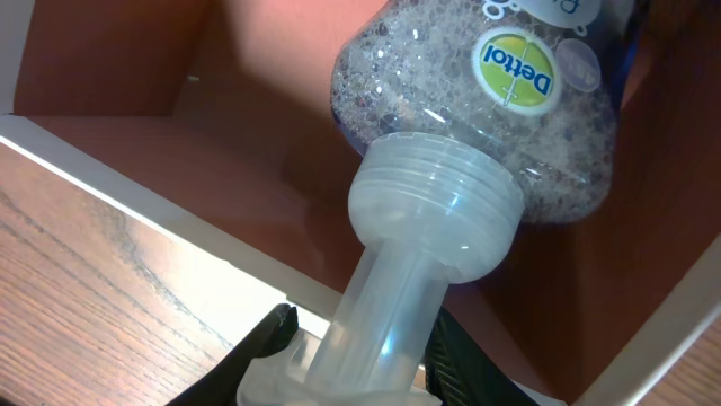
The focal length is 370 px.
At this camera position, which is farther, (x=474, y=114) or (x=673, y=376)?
(x=673, y=376)

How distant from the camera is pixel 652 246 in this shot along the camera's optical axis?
0.104 metres

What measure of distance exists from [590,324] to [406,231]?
7.1 cm

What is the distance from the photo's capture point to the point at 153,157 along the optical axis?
132mm

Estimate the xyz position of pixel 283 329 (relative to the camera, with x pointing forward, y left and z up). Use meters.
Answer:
(0.079, 0.016, -0.028)

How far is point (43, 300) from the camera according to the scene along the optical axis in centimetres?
21.7

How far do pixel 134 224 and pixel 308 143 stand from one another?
0.109 metres

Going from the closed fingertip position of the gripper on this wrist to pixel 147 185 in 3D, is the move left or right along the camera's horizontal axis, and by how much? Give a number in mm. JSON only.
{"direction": "left", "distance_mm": 65}

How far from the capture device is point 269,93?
0.575ft

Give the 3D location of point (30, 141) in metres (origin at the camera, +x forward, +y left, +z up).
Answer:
(0.101, 0.091, 0.017)

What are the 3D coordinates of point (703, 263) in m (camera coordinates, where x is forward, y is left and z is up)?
(0.087, -0.083, -0.015)

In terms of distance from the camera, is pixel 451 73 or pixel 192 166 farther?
pixel 192 166

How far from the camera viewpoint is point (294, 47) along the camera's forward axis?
170 mm

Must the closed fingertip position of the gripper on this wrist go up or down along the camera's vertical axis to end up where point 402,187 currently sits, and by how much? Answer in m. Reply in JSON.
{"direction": "up", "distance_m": 0.038}

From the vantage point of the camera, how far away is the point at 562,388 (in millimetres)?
103

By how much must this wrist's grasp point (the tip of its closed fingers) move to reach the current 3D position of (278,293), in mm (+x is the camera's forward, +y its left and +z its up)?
(7, 22, 9)

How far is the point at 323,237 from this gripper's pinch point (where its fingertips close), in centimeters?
5.8

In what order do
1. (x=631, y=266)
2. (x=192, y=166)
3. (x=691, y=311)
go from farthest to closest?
(x=192, y=166) → (x=631, y=266) → (x=691, y=311)

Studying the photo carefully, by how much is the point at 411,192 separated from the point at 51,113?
12.1 centimetres

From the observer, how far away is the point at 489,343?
121mm

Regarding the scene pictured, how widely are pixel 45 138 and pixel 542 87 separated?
140 mm

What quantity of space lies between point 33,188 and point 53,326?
0.279 feet

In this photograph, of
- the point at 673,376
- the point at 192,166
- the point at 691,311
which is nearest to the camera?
the point at 691,311

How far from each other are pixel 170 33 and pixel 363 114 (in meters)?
0.110

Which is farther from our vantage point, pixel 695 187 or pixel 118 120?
pixel 118 120

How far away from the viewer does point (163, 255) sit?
20.2 cm

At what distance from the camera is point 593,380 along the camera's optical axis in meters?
0.096
